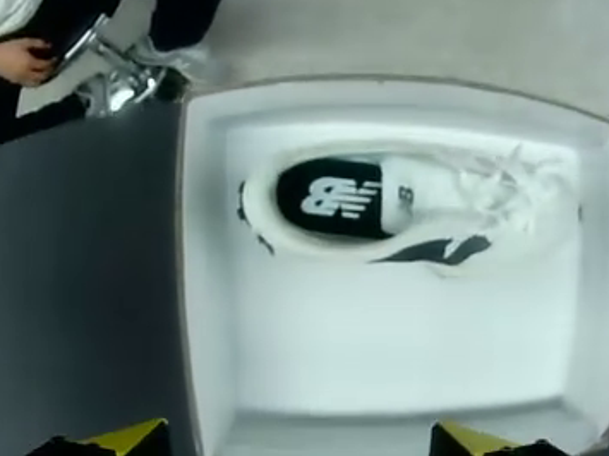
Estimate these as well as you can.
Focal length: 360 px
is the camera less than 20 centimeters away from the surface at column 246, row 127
No
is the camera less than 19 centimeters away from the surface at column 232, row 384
No
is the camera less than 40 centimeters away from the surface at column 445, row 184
Yes
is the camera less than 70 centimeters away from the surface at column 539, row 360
Yes
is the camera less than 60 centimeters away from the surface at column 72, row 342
Yes
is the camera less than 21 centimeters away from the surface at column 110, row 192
No
